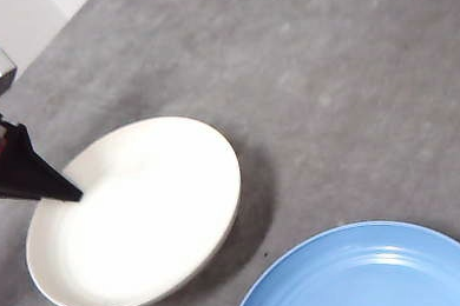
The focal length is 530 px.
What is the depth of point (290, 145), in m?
0.490
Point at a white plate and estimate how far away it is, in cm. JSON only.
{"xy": [158, 181], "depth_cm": 50.7}
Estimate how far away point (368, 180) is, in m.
0.436
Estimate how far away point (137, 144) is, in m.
0.515
